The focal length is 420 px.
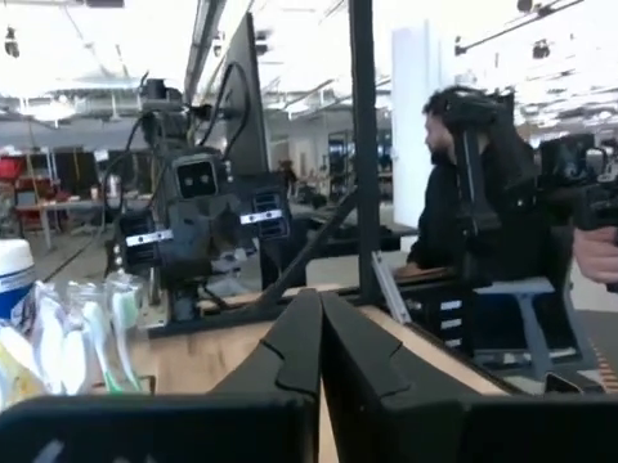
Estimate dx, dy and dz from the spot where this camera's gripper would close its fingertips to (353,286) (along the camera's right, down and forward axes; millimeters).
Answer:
(81, 85, 699)

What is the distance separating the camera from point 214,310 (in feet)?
2.378

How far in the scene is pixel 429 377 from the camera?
2.52 inches

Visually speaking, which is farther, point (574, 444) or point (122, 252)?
point (122, 252)

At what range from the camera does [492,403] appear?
3.6 cm

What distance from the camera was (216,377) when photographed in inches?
20.86

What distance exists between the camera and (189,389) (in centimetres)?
50.3

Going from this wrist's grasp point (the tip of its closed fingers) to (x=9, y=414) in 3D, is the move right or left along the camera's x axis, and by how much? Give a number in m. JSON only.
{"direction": "left", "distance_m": 0.028}

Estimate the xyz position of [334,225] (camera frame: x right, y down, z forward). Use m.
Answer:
(0.045, -0.011, 0.773)

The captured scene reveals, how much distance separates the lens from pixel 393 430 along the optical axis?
2.21 inches

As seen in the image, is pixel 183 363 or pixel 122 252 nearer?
pixel 122 252

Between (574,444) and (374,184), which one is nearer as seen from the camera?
(574,444)

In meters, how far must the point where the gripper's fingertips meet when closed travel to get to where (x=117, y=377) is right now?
0.260

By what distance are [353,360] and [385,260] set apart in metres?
0.707

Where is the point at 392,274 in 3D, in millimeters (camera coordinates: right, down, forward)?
(147, 77, 757)

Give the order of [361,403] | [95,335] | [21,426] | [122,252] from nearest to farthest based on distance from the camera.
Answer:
1. [21,426]
2. [361,403]
3. [95,335]
4. [122,252]

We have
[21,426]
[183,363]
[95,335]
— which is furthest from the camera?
[183,363]

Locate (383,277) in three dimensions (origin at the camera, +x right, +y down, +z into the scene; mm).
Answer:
(129, 80, 743)

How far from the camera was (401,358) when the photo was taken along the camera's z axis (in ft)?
0.230

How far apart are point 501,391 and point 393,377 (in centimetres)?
49.8

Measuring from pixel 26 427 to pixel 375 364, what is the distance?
4.9cm

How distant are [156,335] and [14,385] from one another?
0.234 metres

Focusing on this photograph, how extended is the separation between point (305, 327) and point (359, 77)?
0.664 metres

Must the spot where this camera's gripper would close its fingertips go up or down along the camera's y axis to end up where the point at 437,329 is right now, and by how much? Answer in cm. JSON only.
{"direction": "down", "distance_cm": 16.5}

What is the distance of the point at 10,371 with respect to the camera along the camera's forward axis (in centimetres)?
43.2

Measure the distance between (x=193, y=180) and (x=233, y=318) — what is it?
0.322 metres

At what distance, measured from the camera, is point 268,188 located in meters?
0.467
